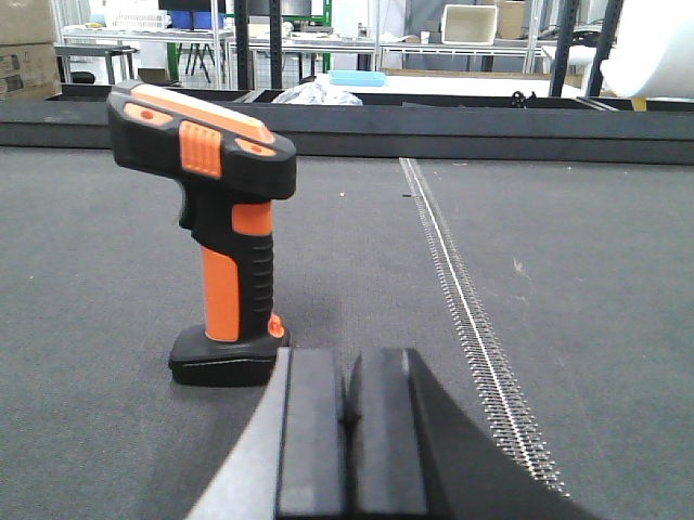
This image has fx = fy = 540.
Q: The spot at pixel 531,485 or the spot at pixel 644,101, farther from camera?
A: the spot at pixel 644,101
Q: In terms of distance from the camera, does the spot at pixel 151,127 exceed the spot at pixel 304,211?
A: no
Q: Which is farther from the spot the photo was taken from, the spot at pixel 388,363 or the spot at pixel 294,309?
A: the spot at pixel 294,309
Q: Give the depth of the spot at pixel 55,151 relative to the camera. A rough figure will do.
A: 90 centimeters
Q: The spot at pixel 388,363 to the spot at pixel 304,211, how far? A rough figure will do.
A: 57 centimeters
